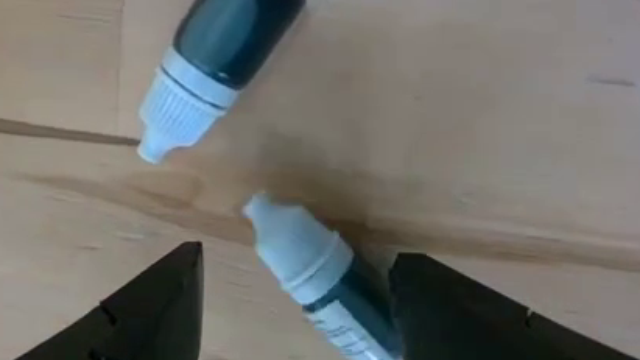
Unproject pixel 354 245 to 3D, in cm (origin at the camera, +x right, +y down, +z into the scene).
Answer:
(0.8, 1.6, 12.6)

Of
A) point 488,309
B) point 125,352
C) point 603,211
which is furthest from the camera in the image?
point 603,211

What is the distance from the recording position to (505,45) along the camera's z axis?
11.5 cm

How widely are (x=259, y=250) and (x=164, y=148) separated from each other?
3.2 centimetres

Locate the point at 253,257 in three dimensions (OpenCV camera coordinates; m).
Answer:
(-0.017, 0.020, 0.128)

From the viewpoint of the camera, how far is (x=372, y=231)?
0.412 ft

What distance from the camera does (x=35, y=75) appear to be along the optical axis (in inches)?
4.59

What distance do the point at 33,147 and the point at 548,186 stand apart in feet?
0.41

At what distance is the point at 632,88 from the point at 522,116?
0.075 feet

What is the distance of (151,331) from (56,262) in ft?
0.27

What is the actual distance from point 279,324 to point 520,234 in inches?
2.49

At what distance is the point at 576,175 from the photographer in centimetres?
12.2

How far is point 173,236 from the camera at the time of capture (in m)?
0.13

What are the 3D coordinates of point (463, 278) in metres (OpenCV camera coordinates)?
(0.025, 0.017, 0.093)

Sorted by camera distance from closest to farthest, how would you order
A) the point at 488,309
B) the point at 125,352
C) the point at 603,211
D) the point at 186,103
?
the point at 125,352, the point at 488,309, the point at 186,103, the point at 603,211

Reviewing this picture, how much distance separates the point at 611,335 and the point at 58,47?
15.2 centimetres

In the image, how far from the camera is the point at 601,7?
113 millimetres

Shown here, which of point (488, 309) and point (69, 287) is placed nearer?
point (488, 309)

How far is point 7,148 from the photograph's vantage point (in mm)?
121

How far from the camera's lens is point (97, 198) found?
124 millimetres

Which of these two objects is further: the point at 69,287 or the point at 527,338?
the point at 69,287

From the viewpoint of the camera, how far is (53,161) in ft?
0.40

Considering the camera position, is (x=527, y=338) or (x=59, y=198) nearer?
(x=527, y=338)
